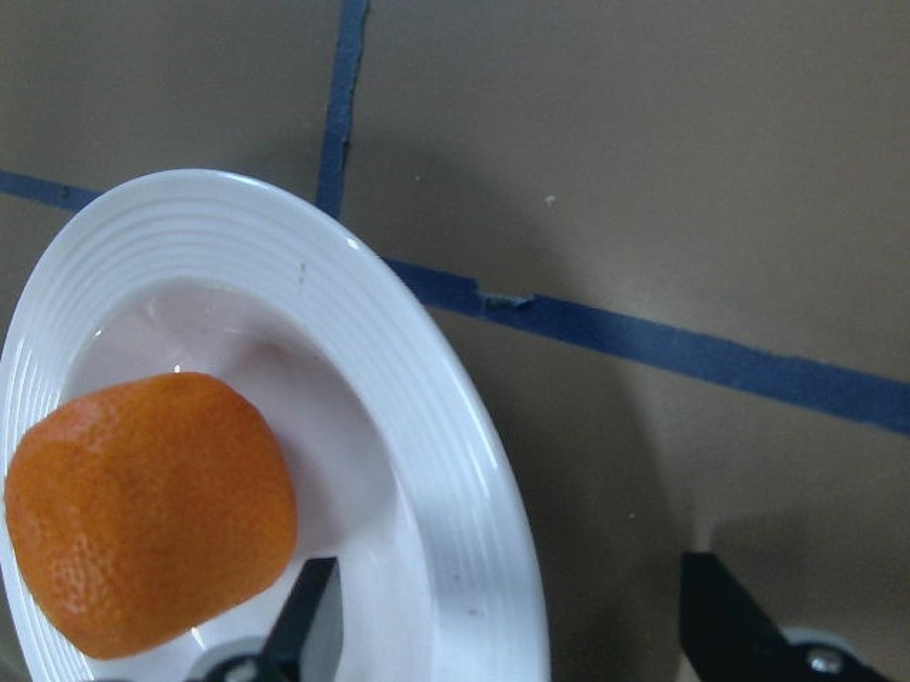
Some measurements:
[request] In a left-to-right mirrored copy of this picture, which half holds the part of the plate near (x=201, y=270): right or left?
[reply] right
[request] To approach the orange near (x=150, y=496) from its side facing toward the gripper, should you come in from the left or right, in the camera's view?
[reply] right
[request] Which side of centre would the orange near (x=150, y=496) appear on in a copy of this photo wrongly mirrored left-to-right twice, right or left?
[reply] left
